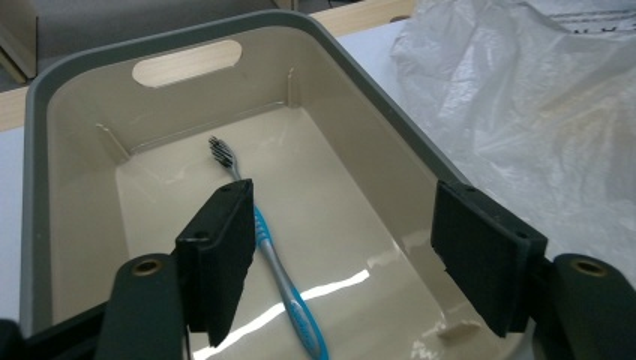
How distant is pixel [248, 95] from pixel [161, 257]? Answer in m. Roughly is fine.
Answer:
Approximately 0.25 metres.
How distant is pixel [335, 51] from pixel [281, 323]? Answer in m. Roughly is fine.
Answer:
Approximately 0.18 metres.
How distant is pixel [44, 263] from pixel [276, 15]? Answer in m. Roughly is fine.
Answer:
Approximately 0.22 metres.
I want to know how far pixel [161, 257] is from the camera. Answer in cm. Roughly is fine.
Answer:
The depth is 7 centimetres.
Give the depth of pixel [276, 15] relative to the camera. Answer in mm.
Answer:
252 millimetres from the camera.
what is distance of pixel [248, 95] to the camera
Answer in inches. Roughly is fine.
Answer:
Around 12 inches.
